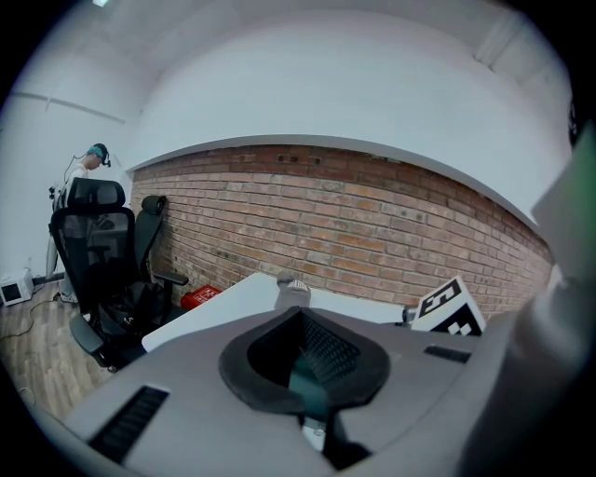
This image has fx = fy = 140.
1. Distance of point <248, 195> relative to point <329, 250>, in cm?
~52.5 cm
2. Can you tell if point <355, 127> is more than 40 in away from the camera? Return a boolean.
false
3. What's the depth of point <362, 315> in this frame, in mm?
Somewhere near 526 mm.
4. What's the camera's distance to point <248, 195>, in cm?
It's 74.0 cm away.
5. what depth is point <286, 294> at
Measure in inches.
Looks like 19.5 in.
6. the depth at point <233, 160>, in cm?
About 74.9 cm.
